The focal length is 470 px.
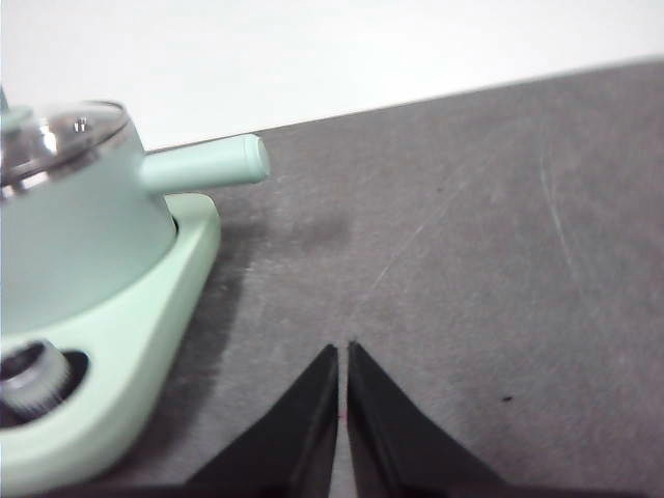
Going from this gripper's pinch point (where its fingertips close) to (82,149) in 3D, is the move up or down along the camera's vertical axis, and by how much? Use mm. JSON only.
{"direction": "up", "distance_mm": 86}

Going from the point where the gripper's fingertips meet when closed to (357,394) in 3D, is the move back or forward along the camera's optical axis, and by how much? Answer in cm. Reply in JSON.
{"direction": "back", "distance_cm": 2.5}

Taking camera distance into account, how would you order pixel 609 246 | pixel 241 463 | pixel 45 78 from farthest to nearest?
pixel 45 78
pixel 609 246
pixel 241 463

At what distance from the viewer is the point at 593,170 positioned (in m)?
0.42

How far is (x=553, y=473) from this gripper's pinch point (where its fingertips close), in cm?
14.8

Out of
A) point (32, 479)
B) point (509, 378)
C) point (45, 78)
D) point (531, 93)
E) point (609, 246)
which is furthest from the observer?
point (45, 78)

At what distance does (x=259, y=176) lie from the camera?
1.009 ft

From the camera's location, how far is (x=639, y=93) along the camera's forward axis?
0.55m

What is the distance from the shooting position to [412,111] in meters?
0.66

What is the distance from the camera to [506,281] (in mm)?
322

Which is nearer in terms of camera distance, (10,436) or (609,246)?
(10,436)

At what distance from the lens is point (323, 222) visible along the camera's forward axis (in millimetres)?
442

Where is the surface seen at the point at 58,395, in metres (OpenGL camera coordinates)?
(-0.140, -0.074, -0.232)

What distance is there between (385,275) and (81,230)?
205 mm

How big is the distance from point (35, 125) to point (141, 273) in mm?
114

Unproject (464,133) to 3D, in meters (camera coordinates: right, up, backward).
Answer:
(0.147, 0.135, -0.556)

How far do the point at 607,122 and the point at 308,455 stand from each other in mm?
539

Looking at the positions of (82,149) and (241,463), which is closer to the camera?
(241,463)

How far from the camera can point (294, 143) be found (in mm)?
638

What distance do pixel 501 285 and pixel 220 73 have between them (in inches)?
20.94

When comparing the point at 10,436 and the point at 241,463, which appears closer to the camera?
the point at 241,463

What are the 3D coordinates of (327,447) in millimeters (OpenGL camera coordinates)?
(-3, -43, -102)

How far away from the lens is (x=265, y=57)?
662mm

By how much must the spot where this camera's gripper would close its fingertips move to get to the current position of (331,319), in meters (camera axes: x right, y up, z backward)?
(-0.007, -0.020, -0.203)

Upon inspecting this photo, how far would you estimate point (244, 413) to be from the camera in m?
0.27

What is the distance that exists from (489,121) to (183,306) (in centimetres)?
43.1

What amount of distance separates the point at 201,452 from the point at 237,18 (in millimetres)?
568
